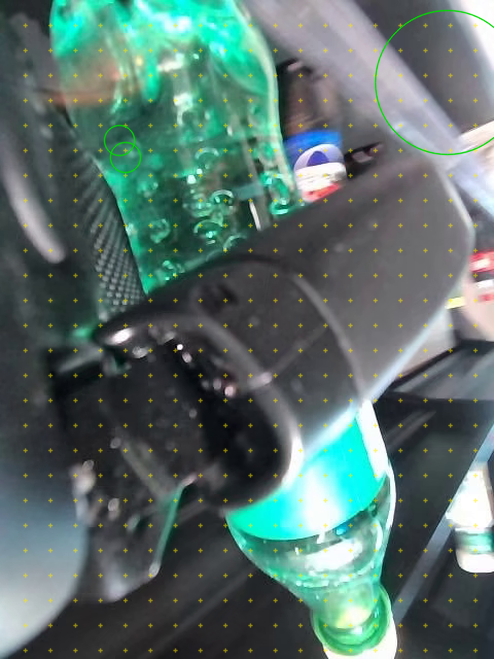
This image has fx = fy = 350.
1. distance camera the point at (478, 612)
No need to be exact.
27 cm
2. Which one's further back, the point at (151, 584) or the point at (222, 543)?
the point at (222, 543)
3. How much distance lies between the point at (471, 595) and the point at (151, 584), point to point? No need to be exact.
25 cm
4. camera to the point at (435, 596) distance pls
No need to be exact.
28 cm
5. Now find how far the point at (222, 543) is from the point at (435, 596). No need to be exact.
17 cm
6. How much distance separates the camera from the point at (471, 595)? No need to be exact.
28 cm
